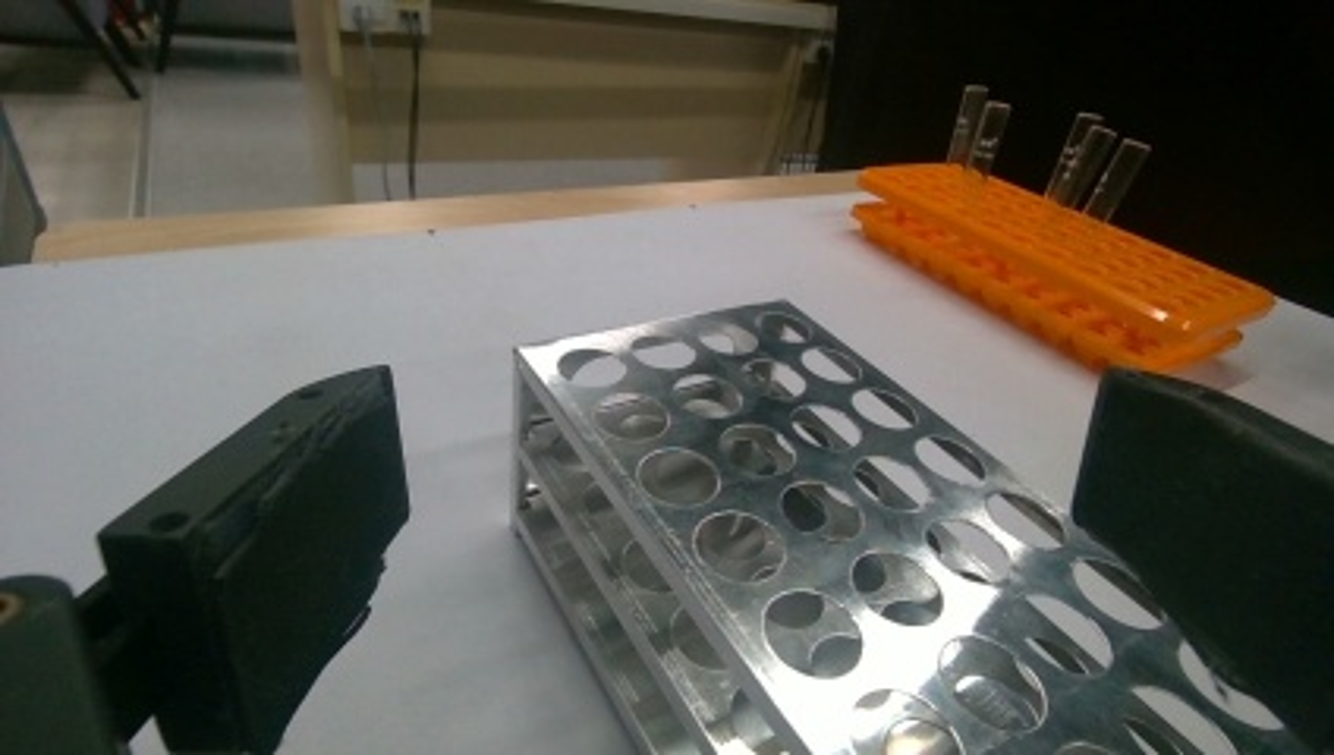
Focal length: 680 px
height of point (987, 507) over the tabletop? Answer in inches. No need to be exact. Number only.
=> 3
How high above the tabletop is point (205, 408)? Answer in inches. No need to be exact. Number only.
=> 0
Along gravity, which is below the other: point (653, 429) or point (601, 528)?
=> point (601, 528)
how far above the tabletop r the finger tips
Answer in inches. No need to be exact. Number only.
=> 4
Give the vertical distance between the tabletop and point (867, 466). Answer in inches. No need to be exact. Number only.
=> 3
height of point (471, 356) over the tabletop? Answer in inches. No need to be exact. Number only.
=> 0
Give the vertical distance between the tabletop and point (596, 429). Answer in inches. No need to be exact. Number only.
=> 3
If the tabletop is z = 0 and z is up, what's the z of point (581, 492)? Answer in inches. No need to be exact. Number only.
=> 2
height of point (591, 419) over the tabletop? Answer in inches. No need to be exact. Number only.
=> 3
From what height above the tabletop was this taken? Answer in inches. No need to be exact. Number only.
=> 7
